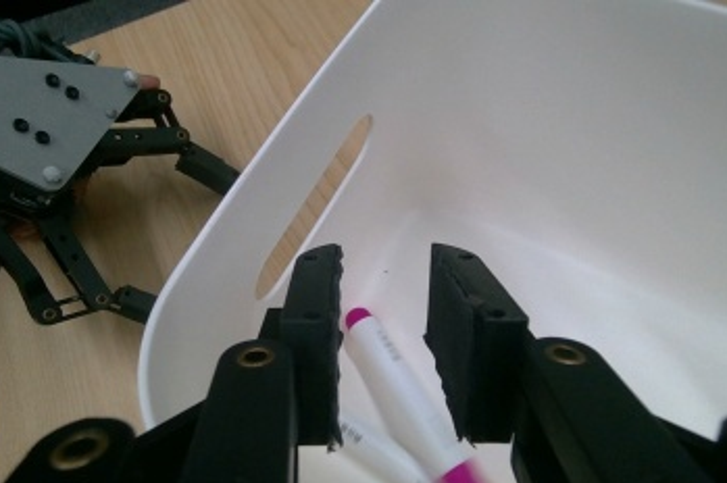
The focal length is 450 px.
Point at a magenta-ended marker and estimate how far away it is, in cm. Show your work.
Location: (419, 431)
Edges: (388, 425), (426, 400)
Size in pixels = sqrt((426 - 388)**2 + (425 - 400)**2) = 45 px
Real size ~ 2.3 cm
Distance from the camera = focal length * real size / size in pixels = 450 * 2.3 / 45 = 23.0 cm
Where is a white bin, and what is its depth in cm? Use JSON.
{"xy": [575, 153], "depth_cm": 20.3}
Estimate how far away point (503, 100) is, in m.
0.197
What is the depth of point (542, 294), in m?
0.252
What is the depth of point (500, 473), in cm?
21.7
